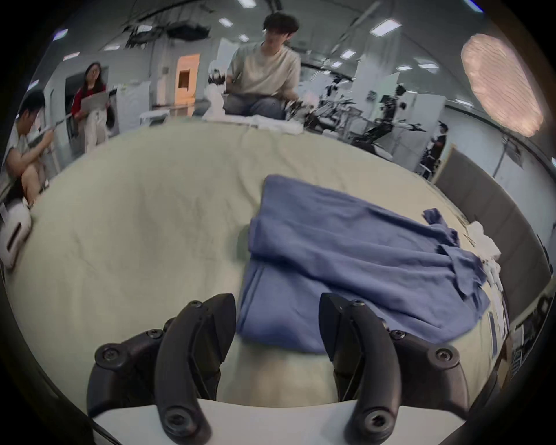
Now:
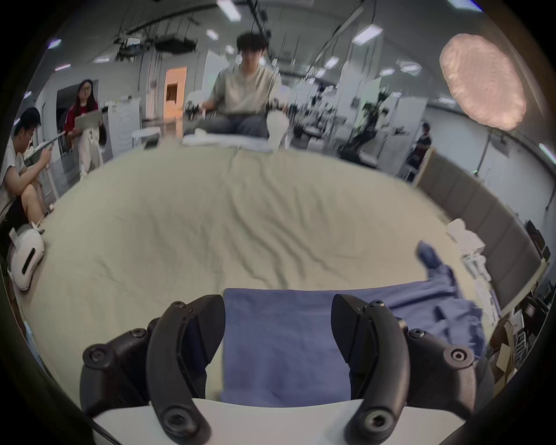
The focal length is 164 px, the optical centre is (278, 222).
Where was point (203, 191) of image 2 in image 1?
[206, 162]
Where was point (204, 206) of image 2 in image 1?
[205, 176]
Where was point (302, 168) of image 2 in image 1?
[320, 149]
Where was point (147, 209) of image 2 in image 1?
[139, 180]
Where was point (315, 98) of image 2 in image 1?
[331, 88]
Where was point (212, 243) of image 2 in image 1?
[208, 218]
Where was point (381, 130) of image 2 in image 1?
[398, 125]
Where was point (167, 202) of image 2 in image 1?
[163, 172]
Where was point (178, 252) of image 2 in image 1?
[164, 228]
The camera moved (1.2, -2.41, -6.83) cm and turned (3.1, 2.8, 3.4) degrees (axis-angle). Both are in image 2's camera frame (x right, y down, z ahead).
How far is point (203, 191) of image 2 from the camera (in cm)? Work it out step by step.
Same point in image 1: (206, 162)
Lens distortion: too large to triangulate
Estimated depth ≈ 38.5 cm
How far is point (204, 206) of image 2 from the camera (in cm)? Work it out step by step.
Same point in image 1: (205, 176)
Lens distortion: too large to triangulate
Estimated depth ≈ 34.0 cm
